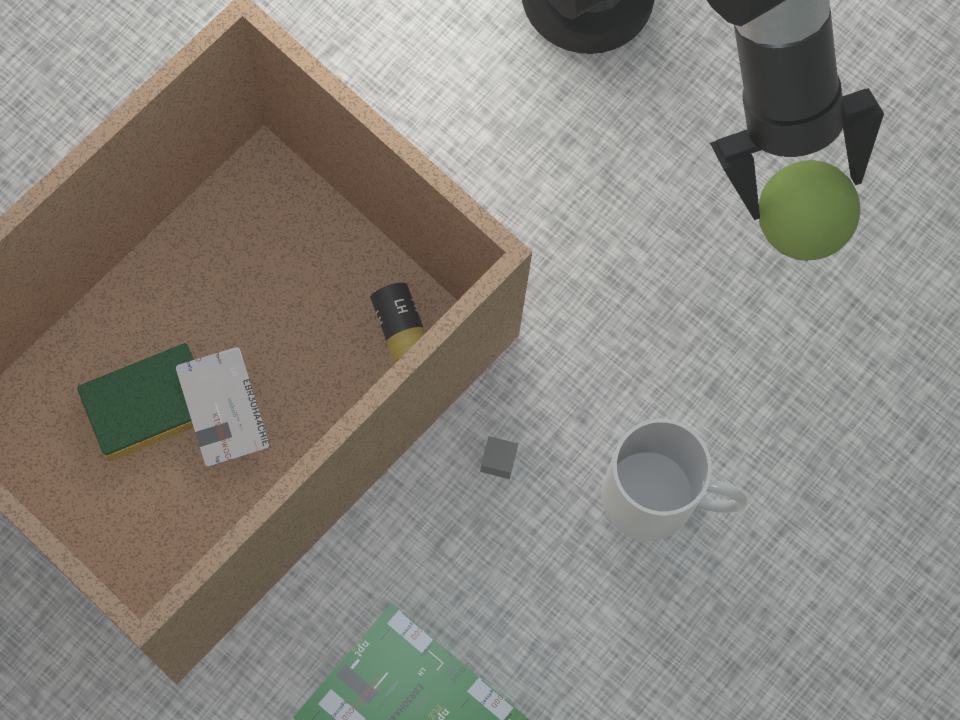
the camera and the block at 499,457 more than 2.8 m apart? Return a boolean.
false
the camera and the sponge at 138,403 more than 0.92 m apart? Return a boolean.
true
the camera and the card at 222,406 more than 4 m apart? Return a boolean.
false
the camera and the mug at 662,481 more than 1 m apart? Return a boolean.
true
